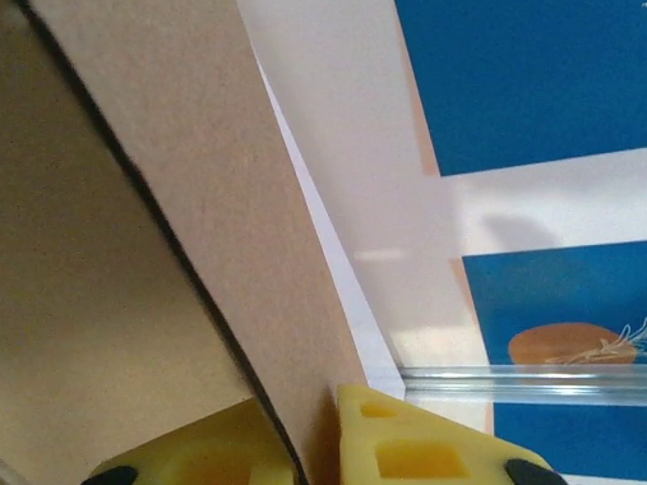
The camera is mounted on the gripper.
- what is distance of the point at [8, 258] to the camera
Tell me briefly.
- About 4.6 inches from the camera.
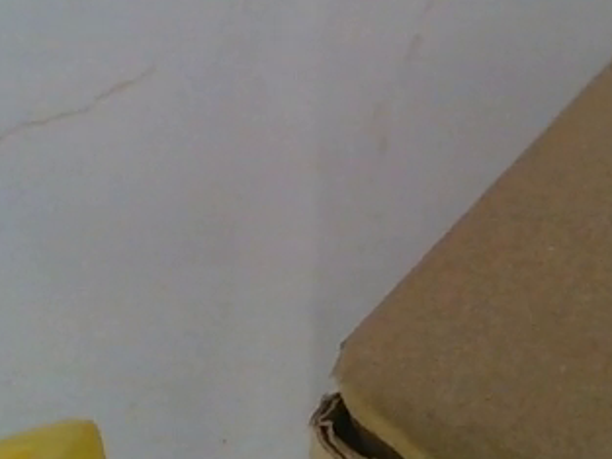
- what is distance of the point at [190, 112] to the camera
Tell me briefly.
- About 12.8 inches from the camera.
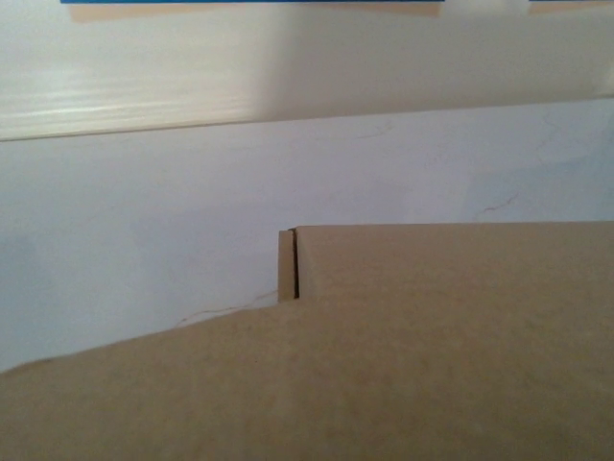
- what is distance of the point at [225, 157] to the camera
Tell me briefly.
- About 15.1 inches from the camera.
